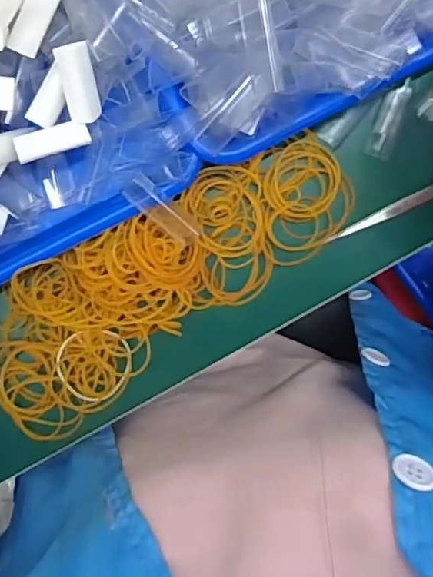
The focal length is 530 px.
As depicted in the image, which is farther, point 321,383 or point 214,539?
point 321,383

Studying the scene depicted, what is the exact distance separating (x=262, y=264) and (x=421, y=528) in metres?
0.171

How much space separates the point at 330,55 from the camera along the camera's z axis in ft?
1.027

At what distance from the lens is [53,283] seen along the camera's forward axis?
35.5 centimetres

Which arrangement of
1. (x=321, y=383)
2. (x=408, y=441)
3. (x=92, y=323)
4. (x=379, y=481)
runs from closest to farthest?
(x=379, y=481) → (x=408, y=441) → (x=92, y=323) → (x=321, y=383)

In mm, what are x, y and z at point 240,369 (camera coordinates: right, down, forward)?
(17, 63, 447)

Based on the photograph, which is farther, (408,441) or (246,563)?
(408,441)

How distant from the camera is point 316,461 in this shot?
0.297 m

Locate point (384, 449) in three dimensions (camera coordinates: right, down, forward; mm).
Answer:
(84, 79, 296)

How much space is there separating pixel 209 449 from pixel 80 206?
0.173 metres

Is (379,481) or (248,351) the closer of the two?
(379,481)

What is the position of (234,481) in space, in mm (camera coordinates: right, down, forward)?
(7, 97, 292)

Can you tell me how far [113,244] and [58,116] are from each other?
88 millimetres

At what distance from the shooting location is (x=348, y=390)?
0.365 meters

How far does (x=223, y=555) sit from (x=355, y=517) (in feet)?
0.206

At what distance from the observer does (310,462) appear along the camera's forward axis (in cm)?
29.7

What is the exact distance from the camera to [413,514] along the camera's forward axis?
0.265 metres

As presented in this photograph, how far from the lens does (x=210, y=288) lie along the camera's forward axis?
362 millimetres

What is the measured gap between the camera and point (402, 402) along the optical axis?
13.84 inches

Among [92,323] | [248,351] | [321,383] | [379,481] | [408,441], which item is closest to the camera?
[379,481]

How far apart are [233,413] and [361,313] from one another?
17.1 centimetres

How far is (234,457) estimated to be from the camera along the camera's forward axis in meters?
0.315

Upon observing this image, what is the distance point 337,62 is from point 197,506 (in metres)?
0.261
